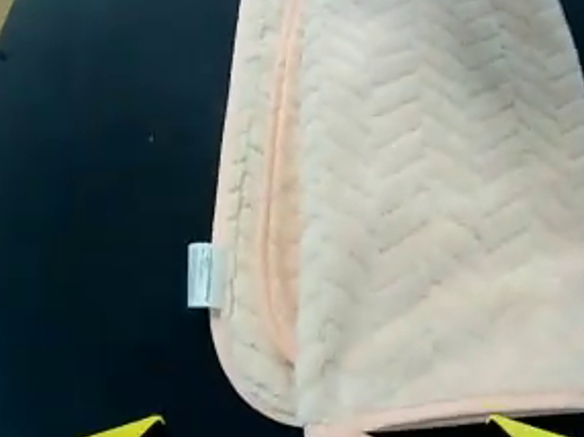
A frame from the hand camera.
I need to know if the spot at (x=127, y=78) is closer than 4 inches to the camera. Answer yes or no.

No.

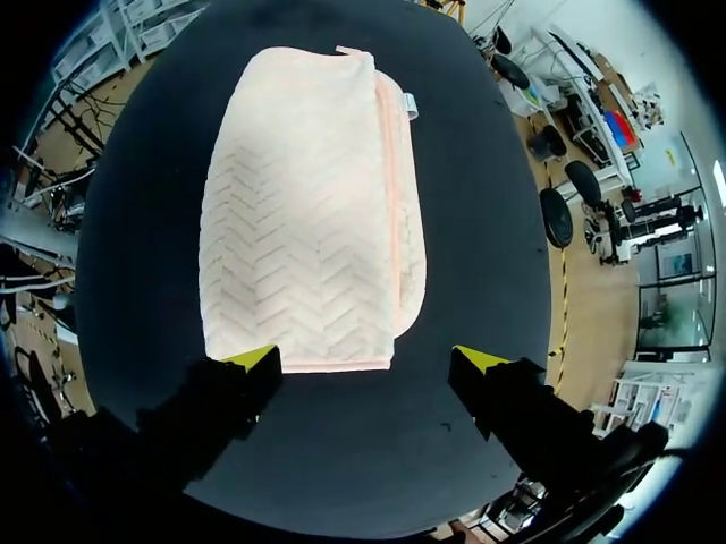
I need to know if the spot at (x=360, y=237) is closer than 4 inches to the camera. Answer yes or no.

No.

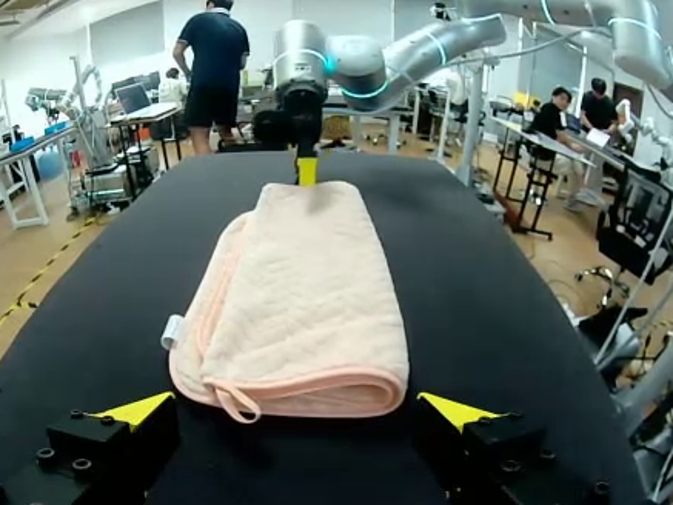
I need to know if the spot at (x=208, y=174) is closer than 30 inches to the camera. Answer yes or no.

Yes.

